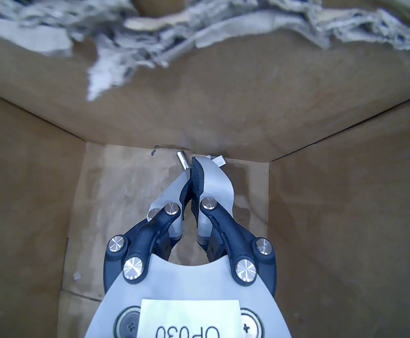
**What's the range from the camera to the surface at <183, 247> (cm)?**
That's 16.9 cm.

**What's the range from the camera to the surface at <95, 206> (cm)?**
That's 17.6 cm.

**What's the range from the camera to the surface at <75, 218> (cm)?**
That's 17.5 cm.

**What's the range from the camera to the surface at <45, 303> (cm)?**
That's 14.9 cm.

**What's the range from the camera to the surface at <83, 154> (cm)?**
That's 18.9 cm.

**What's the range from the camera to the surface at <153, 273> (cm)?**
That's 6.5 cm.

